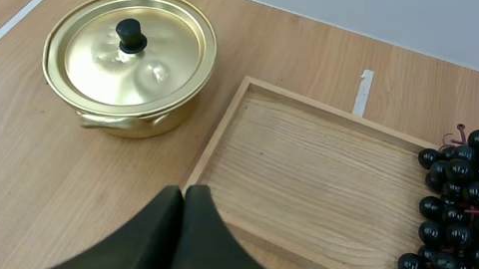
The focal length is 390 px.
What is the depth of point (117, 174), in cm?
38.5
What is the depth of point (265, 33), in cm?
50.8
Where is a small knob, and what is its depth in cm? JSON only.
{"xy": [132, 36], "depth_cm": 36.4}
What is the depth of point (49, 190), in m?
0.372
